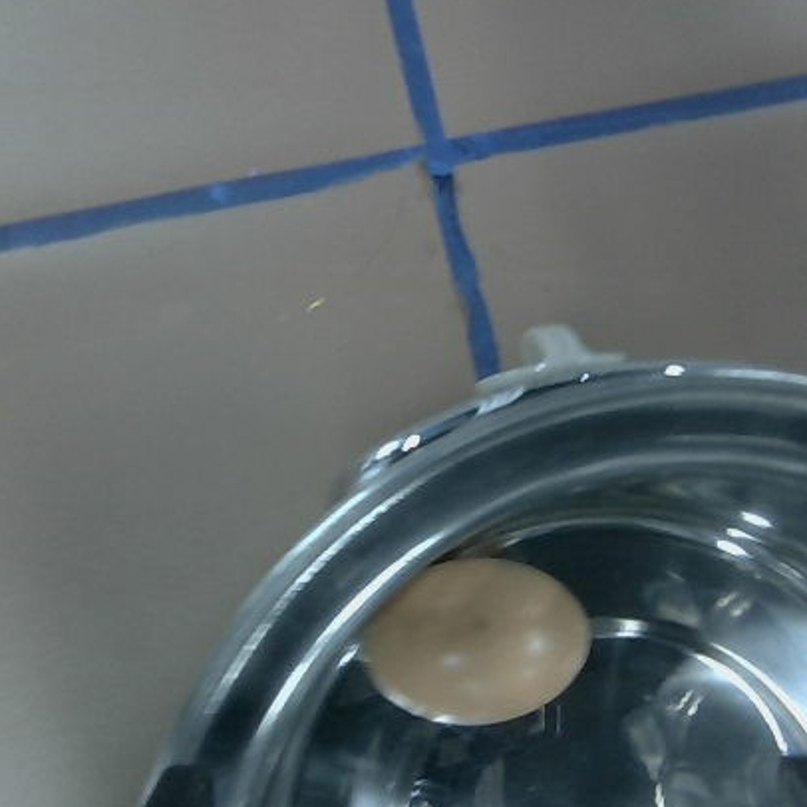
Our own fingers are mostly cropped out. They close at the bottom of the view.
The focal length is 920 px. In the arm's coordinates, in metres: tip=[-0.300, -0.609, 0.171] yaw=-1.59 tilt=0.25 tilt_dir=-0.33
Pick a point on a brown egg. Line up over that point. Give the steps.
Brown egg: pixel (484, 639)
Where the gripper would land: (435, 706)
Error right in the picture ≈ 0.013 m
Error up in the picture ≈ 0.018 m
Picture right, in the arm's axes = (cos(yaw), sin(yaw)) = (cos(-1.59), sin(-1.59)) = (-0.019, -1.000)
Picture up, in the arm's axes = (-sin(yaw), cos(yaw)) = (1.000, -0.019)
Move = error right × picture right + error up × picture up = 0.013 × (-0.019, -1.000) + 0.018 × (1.000, -0.019) = (0.018, -0.013) m
Target = tip + move = (-0.300, -0.609) + (0.018, -0.013) = (-0.282, -0.622) m
Length of the move = √(0.018² + (-0.013)²) = 0.022 m
Lined up before moving (within 0.02 m)? 0.022 ≥ 0.02, so no
